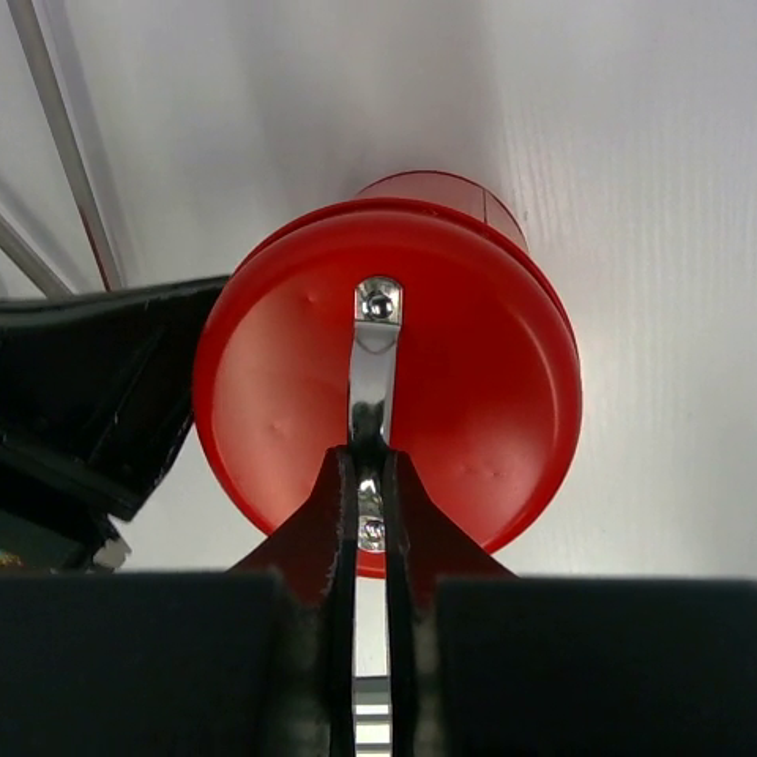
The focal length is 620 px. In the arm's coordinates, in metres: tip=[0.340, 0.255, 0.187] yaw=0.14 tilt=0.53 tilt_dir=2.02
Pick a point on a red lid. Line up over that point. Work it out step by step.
Red lid: pixel (488, 374)
Where the gripper would land: (384, 435)
Error right in the image ≈ 0.027 m
Error up in the image ≈ 0.017 m
Image right, in the arm's axes = (cos(yaw), sin(yaw)) = (cos(0.14), sin(0.14)) = (0.990, 0.140)
Image up, in the arm's axes = (-sin(yaw), cos(yaw)) = (-0.140, 0.990)
Move = error right * image right + error up * image up = 0.027 * (0.990, 0.140) + 0.017 * (-0.140, 0.990) = (0.024, 0.021) m
New position = tip + move = (0.340, 0.255) + (0.024, 0.021) = (0.364, 0.276) m
Distance to move = sqrt(0.024^2 + 0.021^2) = 0.032 m
Lined up before moving (within 0.02 m)? 0.032 >= 0.02, so no
